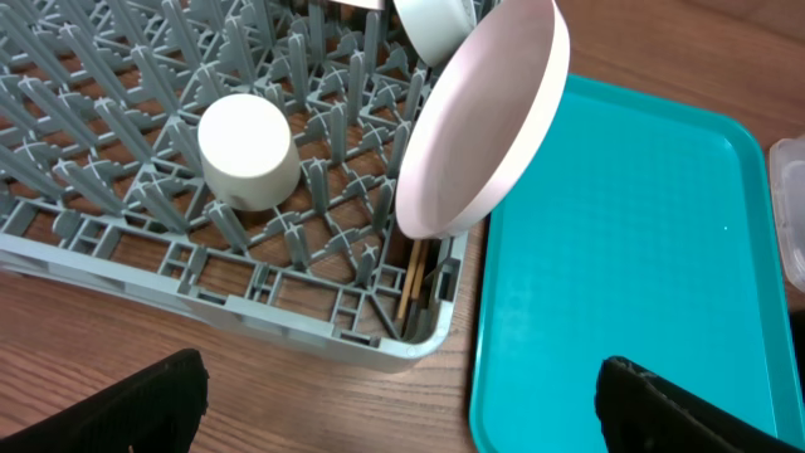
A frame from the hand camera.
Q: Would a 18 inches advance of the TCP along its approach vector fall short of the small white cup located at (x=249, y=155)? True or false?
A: False
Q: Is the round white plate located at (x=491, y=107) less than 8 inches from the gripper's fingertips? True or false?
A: False
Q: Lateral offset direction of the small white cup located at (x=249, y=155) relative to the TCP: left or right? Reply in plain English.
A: Left.
